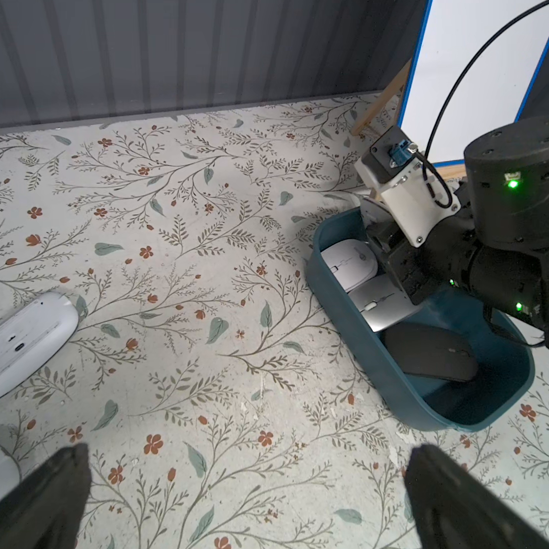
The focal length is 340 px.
**Question:** From the camera's view, is it untrue that the white mouse at <349, 257> is not to the right of the black mouse at <432, 352>?
**Answer:** no

**Question:** If a hook dragged the black mouse at <432, 352> horizontally until it lined up with the picture's centre, would it move right or left?
**Answer:** left

**Question:** Which side of the white mouse at <349, 257> is its near side to the gripper, left or right, as the camera sees it?
**Answer:** left

